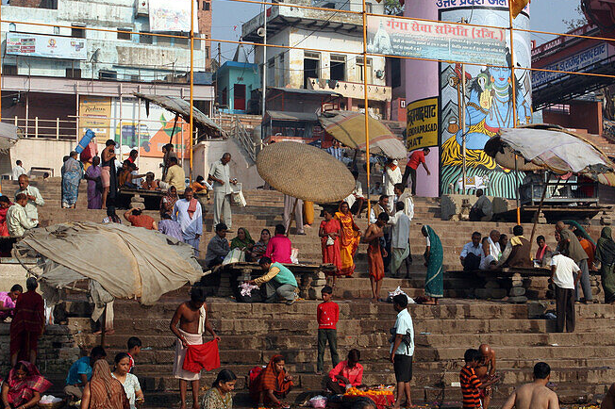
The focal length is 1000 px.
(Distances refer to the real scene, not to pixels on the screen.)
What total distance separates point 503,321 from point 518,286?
4.74ft

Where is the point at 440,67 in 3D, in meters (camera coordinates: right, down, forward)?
(3.71, -3.82, 27.74)

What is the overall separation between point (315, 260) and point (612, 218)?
9157 mm

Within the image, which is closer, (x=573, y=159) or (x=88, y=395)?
(x=88, y=395)

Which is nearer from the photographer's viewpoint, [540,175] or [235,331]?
[235,331]

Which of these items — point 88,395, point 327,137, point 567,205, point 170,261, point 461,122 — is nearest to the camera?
point 88,395

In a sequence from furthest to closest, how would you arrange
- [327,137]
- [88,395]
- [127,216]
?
[327,137] > [127,216] > [88,395]

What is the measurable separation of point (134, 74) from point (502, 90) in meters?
20.1

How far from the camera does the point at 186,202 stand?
624 inches

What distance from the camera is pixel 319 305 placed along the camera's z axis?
1244cm

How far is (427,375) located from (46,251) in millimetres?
5081

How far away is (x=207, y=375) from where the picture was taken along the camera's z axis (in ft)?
39.6

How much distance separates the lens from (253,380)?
11.6 m

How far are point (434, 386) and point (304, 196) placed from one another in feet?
11.6

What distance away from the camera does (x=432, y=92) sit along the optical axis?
1099 inches

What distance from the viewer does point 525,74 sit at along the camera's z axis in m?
27.9

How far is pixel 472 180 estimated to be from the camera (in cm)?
2686

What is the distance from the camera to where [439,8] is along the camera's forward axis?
92.2 ft

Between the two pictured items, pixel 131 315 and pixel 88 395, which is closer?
pixel 88 395

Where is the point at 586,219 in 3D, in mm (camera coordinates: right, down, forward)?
(5704, 298, 20472)

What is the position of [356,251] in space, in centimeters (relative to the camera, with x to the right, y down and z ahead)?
(82, 79, 1696)

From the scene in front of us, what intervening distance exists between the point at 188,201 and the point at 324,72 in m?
30.1

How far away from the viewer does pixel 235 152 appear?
34.9m
